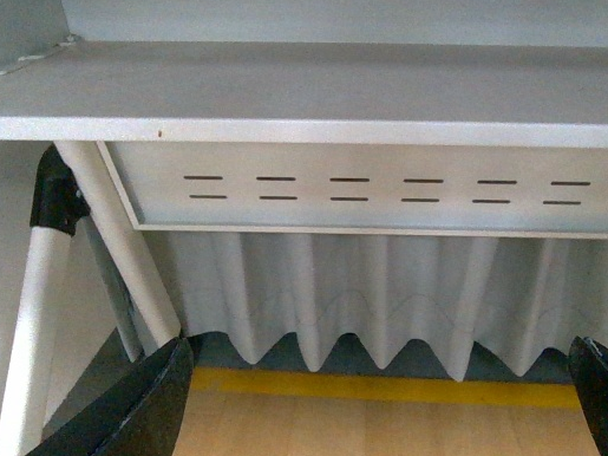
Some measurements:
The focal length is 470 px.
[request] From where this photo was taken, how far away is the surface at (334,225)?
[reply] 60.7cm
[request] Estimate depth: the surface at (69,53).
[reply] 51.5cm
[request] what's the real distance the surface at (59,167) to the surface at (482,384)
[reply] 73.1cm
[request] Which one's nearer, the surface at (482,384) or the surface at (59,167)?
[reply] The surface at (59,167)
